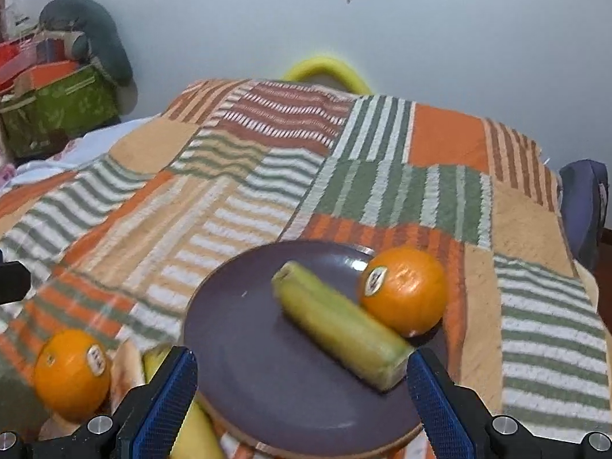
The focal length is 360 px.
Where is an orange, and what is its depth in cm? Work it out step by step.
Position in the image: (404, 285)
Endpoints: (368, 264), (443, 313)
Span in pixels = √((443 − 368)² + (313 − 264)²) = 90 px
Actual span ≈ 6.3 cm
Distance = focal length × actual span / span in pixels = 360 × 6.3 / 90 = 25.2 cm
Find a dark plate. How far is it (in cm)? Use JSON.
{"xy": [280, 394], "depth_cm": 22.1}
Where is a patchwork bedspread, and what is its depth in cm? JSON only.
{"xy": [245, 164], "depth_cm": 43.2}
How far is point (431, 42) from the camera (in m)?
0.98
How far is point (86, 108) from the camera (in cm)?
123.3
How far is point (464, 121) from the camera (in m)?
0.48
